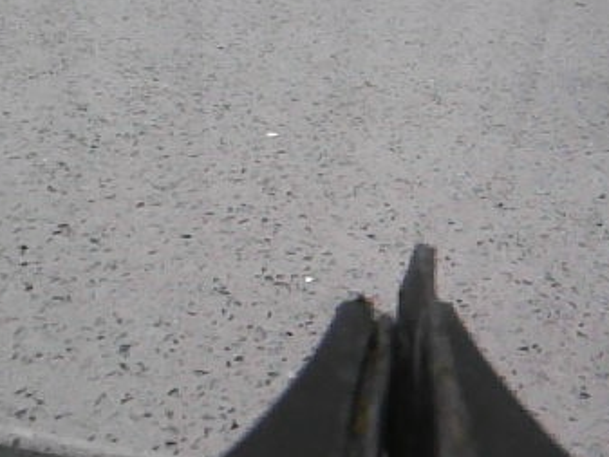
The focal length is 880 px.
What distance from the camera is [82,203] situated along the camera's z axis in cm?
27.3

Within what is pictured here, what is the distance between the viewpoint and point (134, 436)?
19.9 cm

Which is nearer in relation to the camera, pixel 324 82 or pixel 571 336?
pixel 571 336

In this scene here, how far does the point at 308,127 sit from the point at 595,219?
10.9 centimetres

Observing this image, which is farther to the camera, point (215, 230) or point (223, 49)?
point (223, 49)

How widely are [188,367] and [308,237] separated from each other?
0.06m

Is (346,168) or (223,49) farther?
(223,49)

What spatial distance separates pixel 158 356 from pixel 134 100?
0.14m

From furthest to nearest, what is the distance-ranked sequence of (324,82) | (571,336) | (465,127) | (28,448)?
1. (324,82)
2. (465,127)
3. (571,336)
4. (28,448)

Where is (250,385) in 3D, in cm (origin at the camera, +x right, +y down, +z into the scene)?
(-1.2, 3.6, 21.3)

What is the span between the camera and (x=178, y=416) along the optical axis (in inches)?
8.02

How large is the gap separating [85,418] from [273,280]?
0.212 ft

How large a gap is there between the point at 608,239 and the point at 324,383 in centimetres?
20.4

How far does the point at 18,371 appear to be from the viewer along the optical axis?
8.37 inches

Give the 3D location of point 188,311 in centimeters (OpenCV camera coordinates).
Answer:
(-2.9, 2.1, 23.4)

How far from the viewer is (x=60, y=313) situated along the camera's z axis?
0.23 m

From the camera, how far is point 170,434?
0.20 metres

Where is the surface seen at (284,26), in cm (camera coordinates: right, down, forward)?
(-1.0, -9.5, 41.6)

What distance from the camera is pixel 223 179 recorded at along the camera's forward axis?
291mm

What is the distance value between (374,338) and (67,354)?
0.399 ft

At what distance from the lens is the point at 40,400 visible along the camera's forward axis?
206 mm

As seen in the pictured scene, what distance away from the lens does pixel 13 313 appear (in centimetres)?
22.9

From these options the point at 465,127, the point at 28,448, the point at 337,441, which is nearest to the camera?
the point at 337,441
